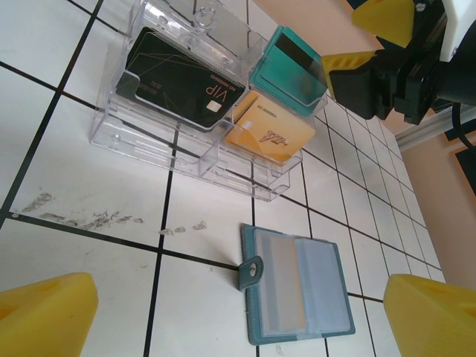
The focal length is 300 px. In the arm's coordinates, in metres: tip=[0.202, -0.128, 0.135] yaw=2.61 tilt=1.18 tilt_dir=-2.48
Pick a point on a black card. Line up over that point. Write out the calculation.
Black card: pixel (179, 83)
Going straight down, the gripper lands at: (94, 323)
Offset right in the picture ≈ 0.000 m
Offset up in the picture ≈ 0.161 m
Picture right, in the arm's axes = (cos(yaw), sin(yaw)) = (cos(2.61), sin(2.61)) = (-0.862, 0.507)
Picture up, in the arm's axes = (-sin(yaw), cos(yaw)) = (-0.507, -0.862)
Move = offset right × picture right + offset up × picture up = 0.000 × (-0.862, 0.507) + 0.161 × (-0.507, -0.862) = (-0.082, -0.139) m
Goal = tip + move = (0.202, -0.128) + (-0.082, -0.139) = (0.120, -0.267) m
Distance to move = √((-0.082)² + (-0.139)²) = 0.161 m
Lined up to begin with (within 0.02 m)? 0.161 ≥ 0.02, so no
